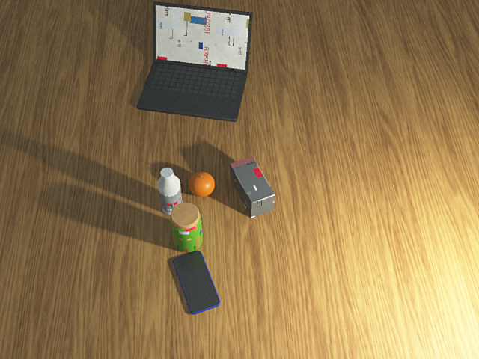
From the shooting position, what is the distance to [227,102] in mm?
1727

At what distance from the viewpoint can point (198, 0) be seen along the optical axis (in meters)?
2.029

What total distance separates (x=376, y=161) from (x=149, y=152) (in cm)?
63.6

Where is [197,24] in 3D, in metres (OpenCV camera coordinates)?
(-0.127, -0.468, 1.750)

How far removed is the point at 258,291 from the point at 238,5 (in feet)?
3.524

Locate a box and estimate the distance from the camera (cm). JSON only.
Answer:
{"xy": [251, 187], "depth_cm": 147.5}

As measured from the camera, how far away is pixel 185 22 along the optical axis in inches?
69.01

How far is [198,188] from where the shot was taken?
1.498 m

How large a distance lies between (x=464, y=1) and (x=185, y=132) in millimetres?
1123

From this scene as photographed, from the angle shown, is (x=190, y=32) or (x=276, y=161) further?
(x=190, y=32)

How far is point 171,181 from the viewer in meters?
1.414

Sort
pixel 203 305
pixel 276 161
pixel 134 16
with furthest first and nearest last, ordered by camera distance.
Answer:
pixel 134 16
pixel 276 161
pixel 203 305

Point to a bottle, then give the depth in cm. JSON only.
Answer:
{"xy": [169, 190], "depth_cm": 142.2}

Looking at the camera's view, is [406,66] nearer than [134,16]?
Yes

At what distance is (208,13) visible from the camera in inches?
68.07

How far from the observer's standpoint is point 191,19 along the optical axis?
5.723 ft

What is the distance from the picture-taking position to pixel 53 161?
5.287 feet

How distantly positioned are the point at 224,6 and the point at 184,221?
3.158 ft

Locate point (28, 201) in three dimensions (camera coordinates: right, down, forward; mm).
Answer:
(-558, 58, 1532)
